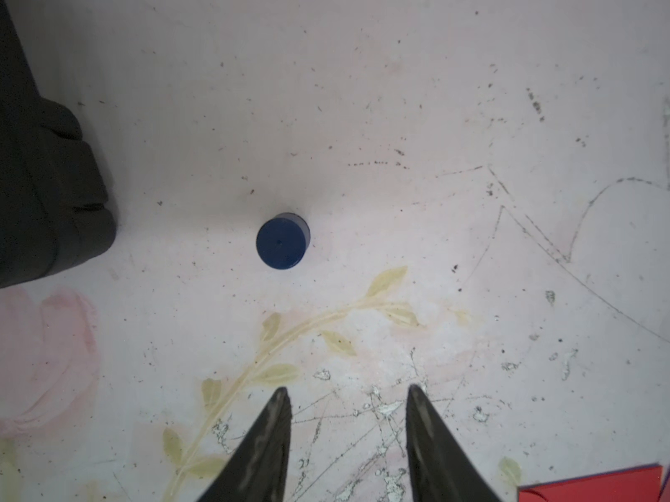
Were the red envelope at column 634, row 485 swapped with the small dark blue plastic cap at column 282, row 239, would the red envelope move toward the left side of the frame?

Yes

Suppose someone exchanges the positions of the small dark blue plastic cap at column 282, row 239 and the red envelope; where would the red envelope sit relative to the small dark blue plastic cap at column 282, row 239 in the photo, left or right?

Left

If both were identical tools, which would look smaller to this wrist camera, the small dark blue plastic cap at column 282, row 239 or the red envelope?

The red envelope

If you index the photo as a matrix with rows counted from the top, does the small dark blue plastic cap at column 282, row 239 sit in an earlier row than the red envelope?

Yes

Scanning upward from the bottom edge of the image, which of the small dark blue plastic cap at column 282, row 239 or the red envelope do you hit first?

The red envelope

